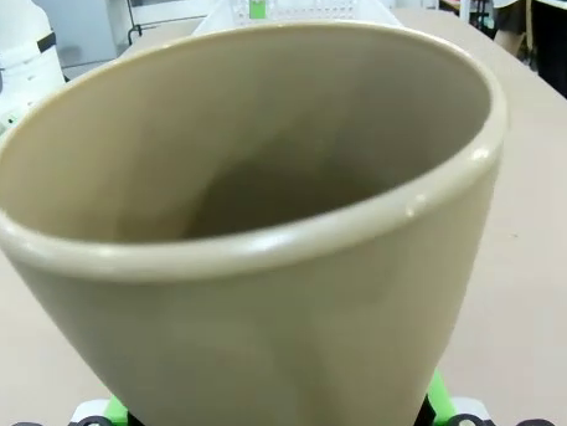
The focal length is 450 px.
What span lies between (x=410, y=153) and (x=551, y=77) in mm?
1897

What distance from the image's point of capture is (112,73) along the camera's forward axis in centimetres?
9.6

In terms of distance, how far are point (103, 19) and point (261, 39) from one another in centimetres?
383.0

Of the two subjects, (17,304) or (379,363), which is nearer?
(379,363)

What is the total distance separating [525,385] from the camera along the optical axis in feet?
0.606

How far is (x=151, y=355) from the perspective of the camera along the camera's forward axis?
57mm

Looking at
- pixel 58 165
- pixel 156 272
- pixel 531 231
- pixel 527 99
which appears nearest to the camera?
pixel 156 272

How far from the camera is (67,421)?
0.607 feet

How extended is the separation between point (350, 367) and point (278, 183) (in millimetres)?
71

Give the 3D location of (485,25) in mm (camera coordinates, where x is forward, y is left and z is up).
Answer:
(2417, -1237, 1149)

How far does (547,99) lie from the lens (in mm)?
437

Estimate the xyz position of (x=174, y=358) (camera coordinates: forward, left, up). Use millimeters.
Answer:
(57, 14, -19)

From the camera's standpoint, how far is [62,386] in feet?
0.660

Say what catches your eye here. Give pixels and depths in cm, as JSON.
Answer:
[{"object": "cup", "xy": [251, 246], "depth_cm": 5.0}]

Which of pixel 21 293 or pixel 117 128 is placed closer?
pixel 117 128

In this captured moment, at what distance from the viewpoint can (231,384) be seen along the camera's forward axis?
0.197 ft

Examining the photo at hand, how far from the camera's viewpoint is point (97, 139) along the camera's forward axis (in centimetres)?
9.7

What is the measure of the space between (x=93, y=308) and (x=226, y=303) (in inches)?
0.70
